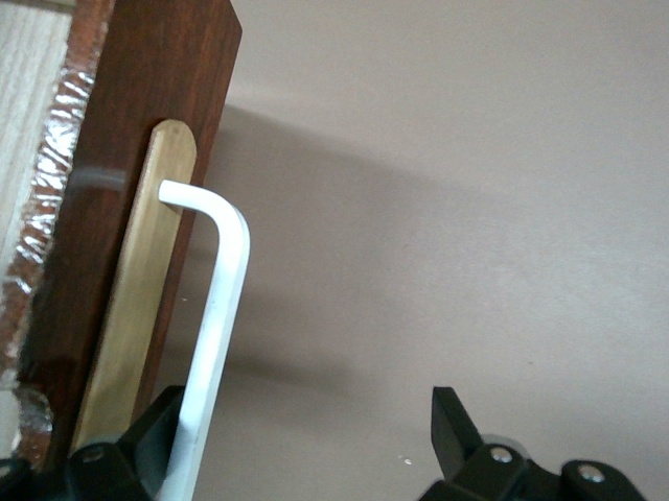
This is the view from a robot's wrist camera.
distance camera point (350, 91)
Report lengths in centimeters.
The range from the camera to point (350, 91) is 29.5 cm.
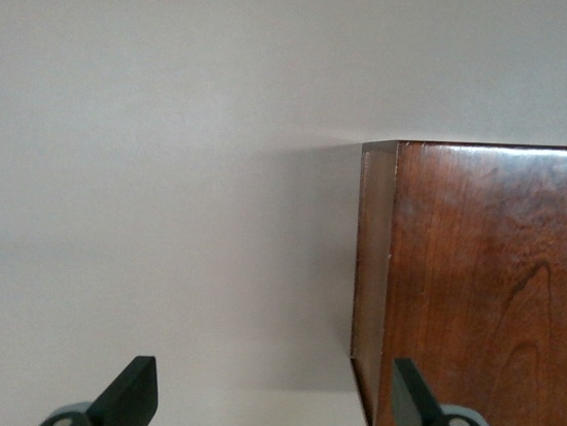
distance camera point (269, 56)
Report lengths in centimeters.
The range from the camera to point (269, 56) is 58.2 cm.
